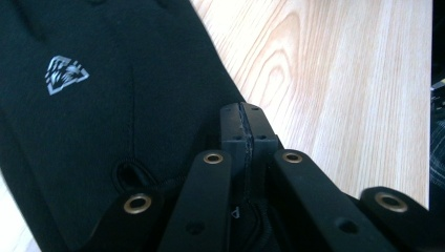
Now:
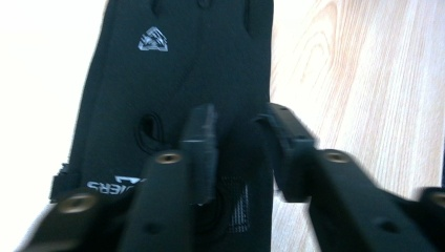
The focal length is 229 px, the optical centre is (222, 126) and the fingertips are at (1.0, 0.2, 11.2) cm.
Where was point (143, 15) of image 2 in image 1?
[23, 47]
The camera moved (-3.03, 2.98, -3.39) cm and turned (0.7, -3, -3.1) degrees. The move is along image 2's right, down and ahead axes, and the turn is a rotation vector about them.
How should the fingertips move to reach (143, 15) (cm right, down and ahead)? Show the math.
Same point in image 1: (23, 47)
Lens distortion: small
Corrected for the turn = (23, 47) rotated by (-0.7, 3, 3.1) degrees = (48, 44)
Shift in x = 48 - 143 = -95 px
Pixels from centre = 48 - 222 = -174 px
Depth = (focal length * move right - pixels from centre * move ahead) / shift = (229 * (-3.03) - (-174) * (-3.39)) / (-95) = (-693.87 - 589.86) / (-95) = -1283.73 / (-95) = 13.5 cm
Right of the camera = (x - centre x) * depth / focal length = (143 - 222) * 13.5 / 229 = -4.7 cm
Down from the camera = (y - centre y) * depth / focal length = (15 - 126) * 13.5 / 229 = -6.5 cm
Offset = (right, down, depth) - fingertips = (-4.7, -6.5, 13.5) - (1.0, 0.2, 11.2) = (-5.7, -6.7, 2.3) cm
Between the fingers? no
